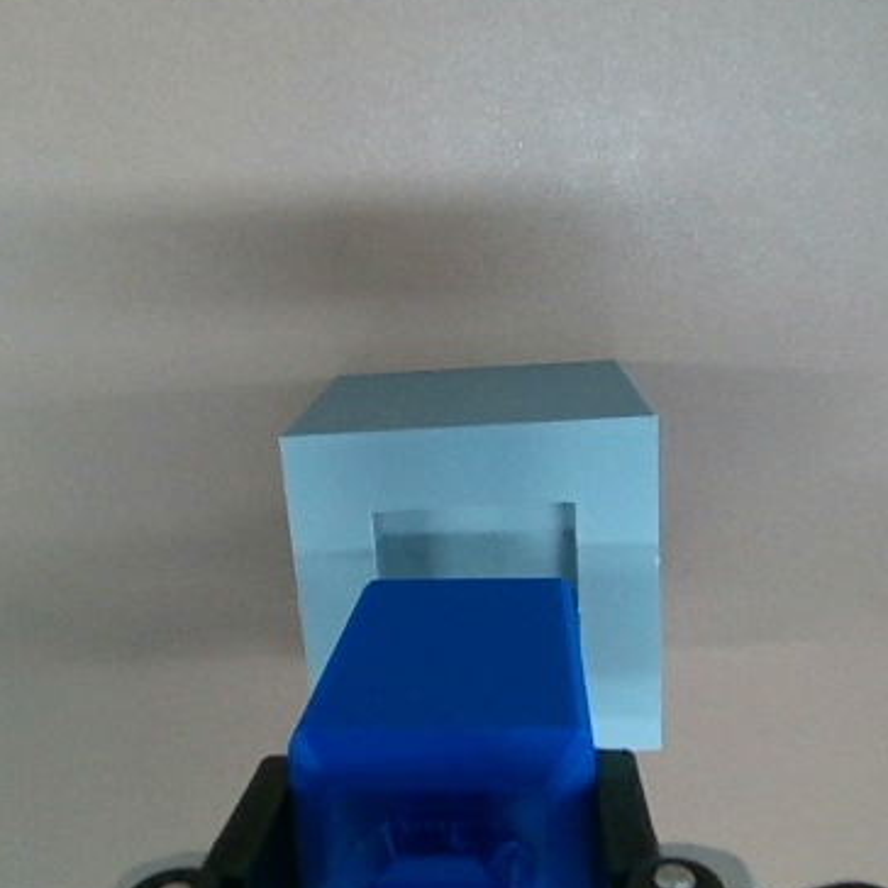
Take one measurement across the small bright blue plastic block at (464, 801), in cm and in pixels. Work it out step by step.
Real span ≈ 4.3 cm
Edges: (293, 801), (591, 801)
Apparent span = 591 − 293 = 298 px
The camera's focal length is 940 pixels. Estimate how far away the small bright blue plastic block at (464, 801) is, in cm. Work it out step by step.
Distance = focal length × real span ÷ apparent span = 940 × 4.3 ÷ 298 = 13.6 cm
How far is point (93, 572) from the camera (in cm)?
31.3
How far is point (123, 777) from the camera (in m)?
0.330
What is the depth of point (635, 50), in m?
0.278
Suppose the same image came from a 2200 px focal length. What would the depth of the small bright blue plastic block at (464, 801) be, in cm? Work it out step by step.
Distance = focal length × real span ÷ apparent span = 2200 × 4.3 ÷ 298 = 31.7 cm
